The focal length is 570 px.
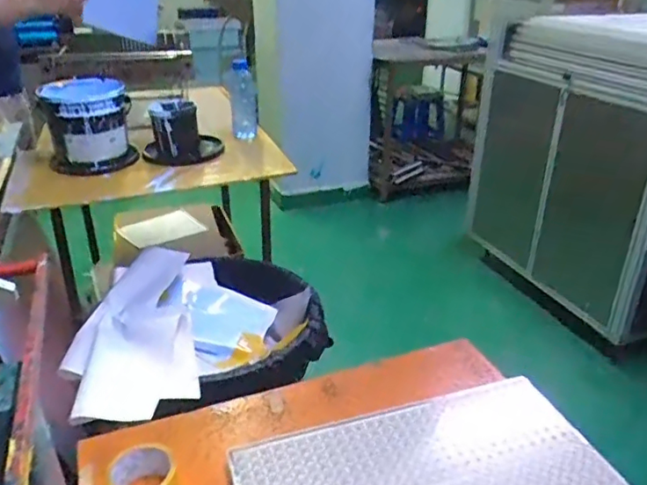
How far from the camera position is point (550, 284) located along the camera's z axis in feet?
6.83

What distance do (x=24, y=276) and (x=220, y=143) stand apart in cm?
89.8

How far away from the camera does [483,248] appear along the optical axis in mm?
2337

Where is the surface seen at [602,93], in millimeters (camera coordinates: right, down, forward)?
(824, -440, 1677)

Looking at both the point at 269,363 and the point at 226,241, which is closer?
the point at 269,363

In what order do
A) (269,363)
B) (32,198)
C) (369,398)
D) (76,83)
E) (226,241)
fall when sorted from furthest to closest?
(226,241), (76,83), (32,198), (269,363), (369,398)

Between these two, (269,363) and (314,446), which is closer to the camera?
(314,446)

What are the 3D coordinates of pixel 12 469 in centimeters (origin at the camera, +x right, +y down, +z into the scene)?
(-23.4, 17.1, 42.7)

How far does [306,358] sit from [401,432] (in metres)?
0.41

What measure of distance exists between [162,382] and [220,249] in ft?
3.85

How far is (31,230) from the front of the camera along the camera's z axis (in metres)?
1.73

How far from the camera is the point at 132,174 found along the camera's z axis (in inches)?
56.67

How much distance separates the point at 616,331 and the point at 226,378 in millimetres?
1453

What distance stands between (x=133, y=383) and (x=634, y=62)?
1.55m

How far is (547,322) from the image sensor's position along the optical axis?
2.14 m

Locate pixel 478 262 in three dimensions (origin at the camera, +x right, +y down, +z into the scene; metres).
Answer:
(0.647, 0.083, 2.371)

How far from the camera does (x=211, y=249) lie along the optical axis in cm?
224.9

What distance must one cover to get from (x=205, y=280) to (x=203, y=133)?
17.07 inches

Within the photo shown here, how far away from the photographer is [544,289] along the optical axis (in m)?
2.13

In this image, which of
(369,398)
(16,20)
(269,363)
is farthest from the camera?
(16,20)

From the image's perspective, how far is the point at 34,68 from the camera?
1.98 metres

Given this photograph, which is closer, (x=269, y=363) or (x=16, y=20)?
(x=269, y=363)

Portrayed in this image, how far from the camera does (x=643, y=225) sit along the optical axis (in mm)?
1599
